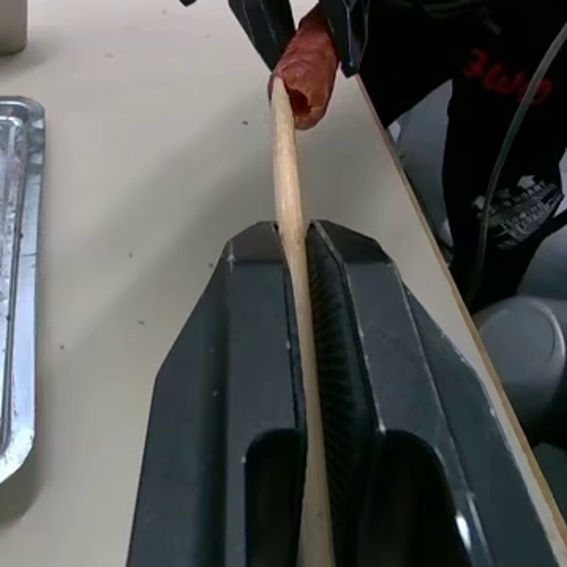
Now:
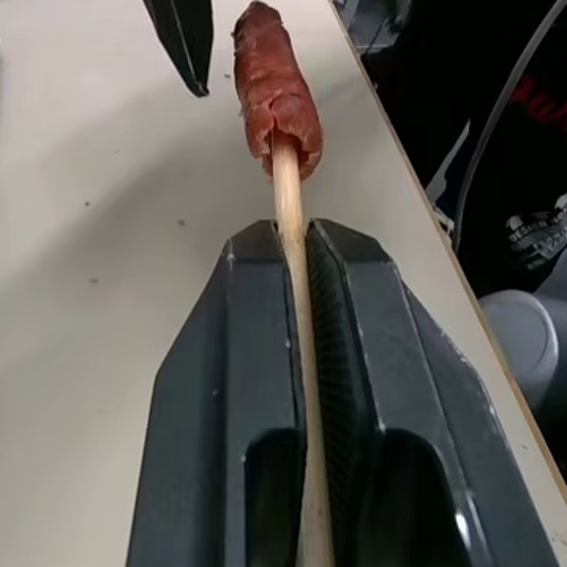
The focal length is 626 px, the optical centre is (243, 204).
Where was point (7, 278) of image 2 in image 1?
[71, 325]
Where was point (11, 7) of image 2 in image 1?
[51, 71]
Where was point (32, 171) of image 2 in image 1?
[83, 228]
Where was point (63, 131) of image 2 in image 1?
[106, 189]
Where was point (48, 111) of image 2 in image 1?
[91, 170]
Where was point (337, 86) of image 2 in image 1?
[346, 122]
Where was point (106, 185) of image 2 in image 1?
[146, 236]
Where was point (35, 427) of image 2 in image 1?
[105, 448]
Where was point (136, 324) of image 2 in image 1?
hidden
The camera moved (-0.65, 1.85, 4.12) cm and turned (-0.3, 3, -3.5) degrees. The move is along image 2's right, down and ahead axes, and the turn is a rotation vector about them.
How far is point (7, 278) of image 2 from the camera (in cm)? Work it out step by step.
In image 1: (71, 325)
Lens distortion: small
With the camera's turn undone = (71, 325) rotated by (0.3, -3, 3.5) degrees = (28, 312)
Parallax in y = 312 - 278 = 34 px
Pixels from centre = 312 - 204 = 108 px
Depth = (focal length × move down - pixels from centre × move ahead) / parallax = (626 × 1.85 - 108 × 4.12) / 34 = (1158.1 - 444.96) / 34 = 713.14 / 34 = 21.0 cm
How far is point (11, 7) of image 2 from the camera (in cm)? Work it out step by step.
In image 1: (51, 71)
Lens distortion: small
With the camera's turn undone = (51, 71) rotated by (0.3, -3, 3.5) degrees = (23, 53)
Parallax in y = 53 - 7 = 46 px
Pixels from centre = 53 - 204 = -151 px
Depth = (focal length × move down - pixels from centre × move ahead) / parallax = (626 × 1.85 - (-151) × 4.12) / 46 = (1158.1 - (-622.12)) / 46 = 1780.22 / 46 = 38.7 cm
